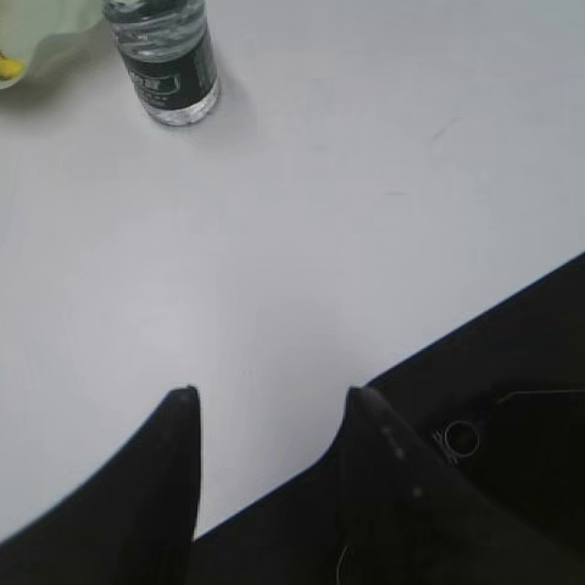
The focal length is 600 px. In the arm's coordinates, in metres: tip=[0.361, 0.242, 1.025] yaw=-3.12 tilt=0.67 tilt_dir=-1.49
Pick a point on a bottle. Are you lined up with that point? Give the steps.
Bottle: at (161, 35)
Where the gripper would land if it went straight down: (281, 452)
Gap right in the picture ≈ -0.067 m
Gap up in the picture ≈ 0.228 m
Picture right, in the arm's axes = (cos(yaw), sin(yaw)) = (cos(-3.12), sin(-3.12)) = (-1.000, -0.022)
Picture up, in the arm's axes = (-sin(yaw), cos(yaw)) = (0.022, -1.000)
Move = gap right * picture right + gap up * picture up = -0.067 * (-1.000, -0.022) + 0.228 * (0.022, -1.000) = (0.072, -0.227) m
Goal = tip + move = (0.361, 0.242) + (0.072, -0.227) = (0.433, 0.015) m
Length of the move = sqrt(0.072^2 + (-0.227)^2) = 0.238 m
Lined up (within 0.02 m)? 0.238 >= 0.02, so no
